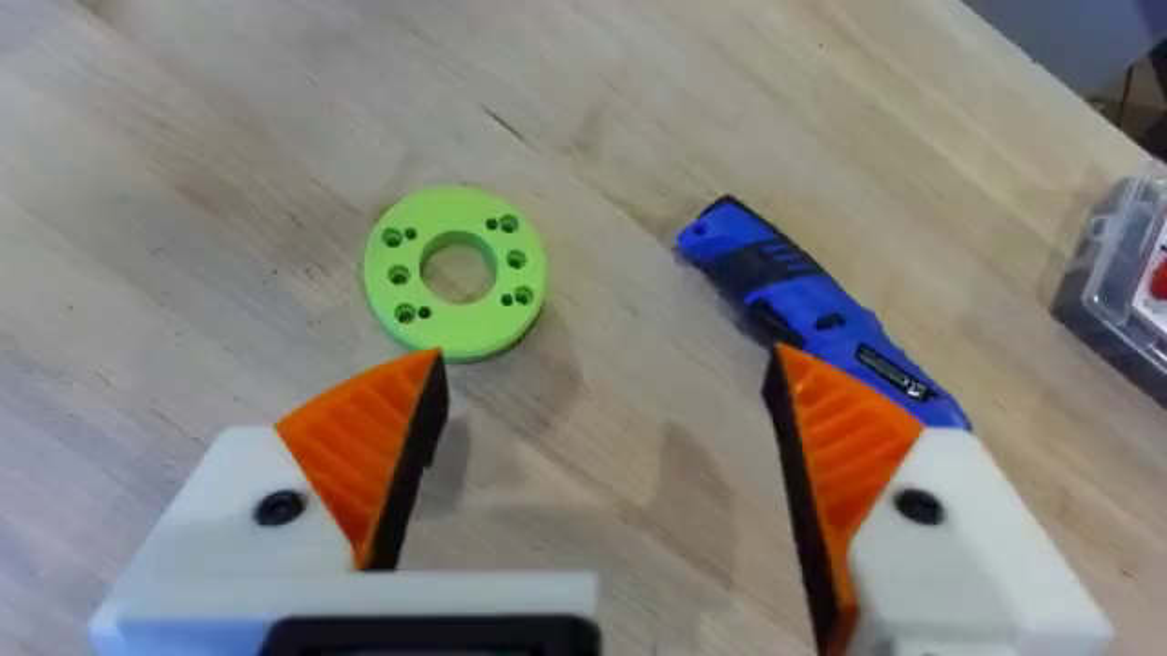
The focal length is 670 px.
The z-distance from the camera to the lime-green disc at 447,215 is 33.1 centimetres.
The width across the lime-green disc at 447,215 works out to 8.7 centimetres.
